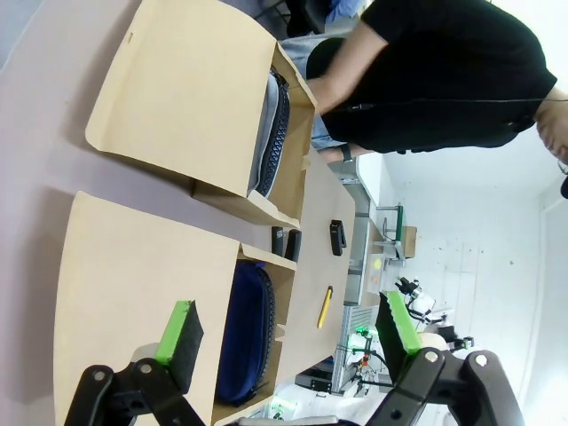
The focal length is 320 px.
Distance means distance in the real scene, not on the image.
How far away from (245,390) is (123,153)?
1.139ft

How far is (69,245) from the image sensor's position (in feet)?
0.710

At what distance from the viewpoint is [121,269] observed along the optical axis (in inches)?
9.98

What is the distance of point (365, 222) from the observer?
6.946 feet

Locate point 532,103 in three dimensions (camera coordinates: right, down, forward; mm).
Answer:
(552, -254, 528)

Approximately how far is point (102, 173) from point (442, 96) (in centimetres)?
65.0

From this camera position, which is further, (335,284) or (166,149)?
(335,284)

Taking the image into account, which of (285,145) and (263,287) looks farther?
(285,145)

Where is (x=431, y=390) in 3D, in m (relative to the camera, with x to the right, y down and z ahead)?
(0.046, 0.054, 0.084)

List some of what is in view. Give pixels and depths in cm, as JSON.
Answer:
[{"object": "navy pouch", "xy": [248, 332], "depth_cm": 43.0}]

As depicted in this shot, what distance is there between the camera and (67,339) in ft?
0.675

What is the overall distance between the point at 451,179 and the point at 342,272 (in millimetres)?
2962

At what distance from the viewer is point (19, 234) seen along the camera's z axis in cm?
21.0

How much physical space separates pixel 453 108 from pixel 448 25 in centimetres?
19.3

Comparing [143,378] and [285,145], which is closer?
[143,378]

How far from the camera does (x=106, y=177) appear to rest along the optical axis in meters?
0.296

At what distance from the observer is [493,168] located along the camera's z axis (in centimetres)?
300.0

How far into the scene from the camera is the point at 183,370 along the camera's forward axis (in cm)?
10.4
